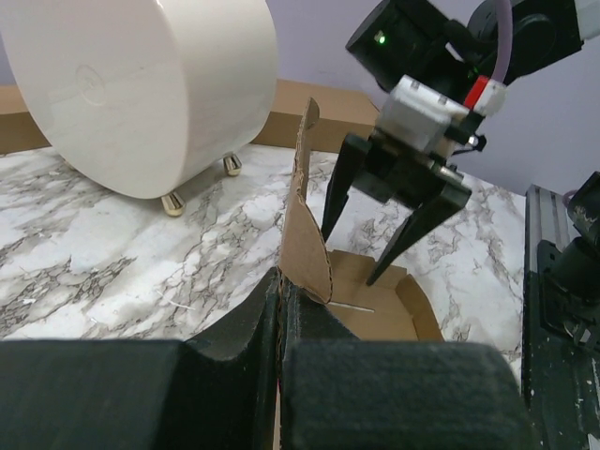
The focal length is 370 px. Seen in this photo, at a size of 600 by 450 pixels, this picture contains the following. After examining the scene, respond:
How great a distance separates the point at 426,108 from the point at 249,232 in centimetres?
26.2

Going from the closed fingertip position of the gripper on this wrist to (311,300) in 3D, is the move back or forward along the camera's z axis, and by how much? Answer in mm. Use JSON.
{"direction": "back", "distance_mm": 44}

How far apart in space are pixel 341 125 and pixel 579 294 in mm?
413

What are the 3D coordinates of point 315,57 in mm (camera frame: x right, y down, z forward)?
(26, -374, 794)

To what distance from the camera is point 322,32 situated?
0.764m

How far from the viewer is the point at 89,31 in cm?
31.2

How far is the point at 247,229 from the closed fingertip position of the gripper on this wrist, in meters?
0.293

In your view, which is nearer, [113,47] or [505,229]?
[113,47]

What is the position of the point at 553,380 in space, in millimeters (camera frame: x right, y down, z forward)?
(244, 146, 354)

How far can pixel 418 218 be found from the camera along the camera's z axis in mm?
300

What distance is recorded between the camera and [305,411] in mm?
30

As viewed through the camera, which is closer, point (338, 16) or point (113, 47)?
point (113, 47)

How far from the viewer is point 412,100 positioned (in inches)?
8.77

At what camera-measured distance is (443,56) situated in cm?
31.8

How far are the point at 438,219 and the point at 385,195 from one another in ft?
0.217

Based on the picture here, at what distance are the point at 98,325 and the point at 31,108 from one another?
0.271m

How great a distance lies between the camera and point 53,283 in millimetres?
320

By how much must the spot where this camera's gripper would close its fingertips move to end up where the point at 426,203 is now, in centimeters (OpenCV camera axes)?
(10.5, -3.9, 14.2)

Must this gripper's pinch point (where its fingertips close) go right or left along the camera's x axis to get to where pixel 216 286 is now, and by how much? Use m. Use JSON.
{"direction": "left", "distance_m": 0.078}

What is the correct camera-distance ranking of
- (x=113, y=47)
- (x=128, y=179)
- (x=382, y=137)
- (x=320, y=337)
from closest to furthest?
(x=320, y=337) < (x=382, y=137) < (x=113, y=47) < (x=128, y=179)

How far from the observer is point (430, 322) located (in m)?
0.345

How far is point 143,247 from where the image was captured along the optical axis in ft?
1.240

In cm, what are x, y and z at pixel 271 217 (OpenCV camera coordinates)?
(-4.0, -1.6, 46.5)

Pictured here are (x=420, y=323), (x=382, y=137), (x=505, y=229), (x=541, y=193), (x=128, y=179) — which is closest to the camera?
(x=382, y=137)

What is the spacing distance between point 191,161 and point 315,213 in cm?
18.7

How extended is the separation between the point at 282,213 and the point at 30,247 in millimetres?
270

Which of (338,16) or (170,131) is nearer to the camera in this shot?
(170,131)
